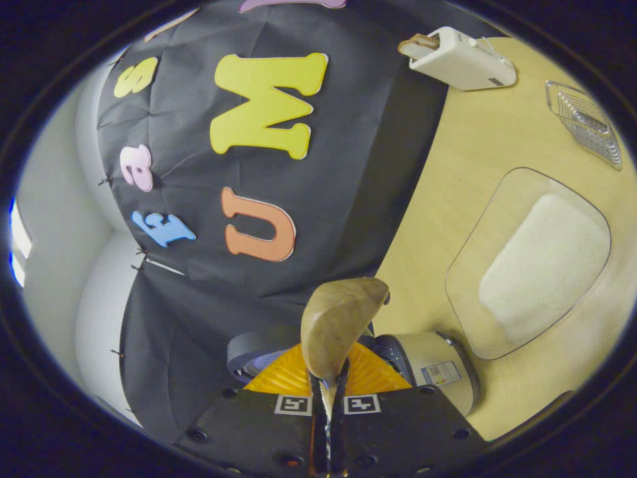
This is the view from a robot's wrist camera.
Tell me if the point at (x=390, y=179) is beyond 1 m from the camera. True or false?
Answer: false
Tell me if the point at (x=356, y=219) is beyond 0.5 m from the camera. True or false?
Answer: true
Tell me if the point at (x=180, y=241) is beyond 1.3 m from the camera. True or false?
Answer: false
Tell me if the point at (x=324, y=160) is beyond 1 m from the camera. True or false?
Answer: false
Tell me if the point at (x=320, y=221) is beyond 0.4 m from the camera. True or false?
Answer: true
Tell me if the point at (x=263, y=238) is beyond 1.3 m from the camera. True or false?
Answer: false
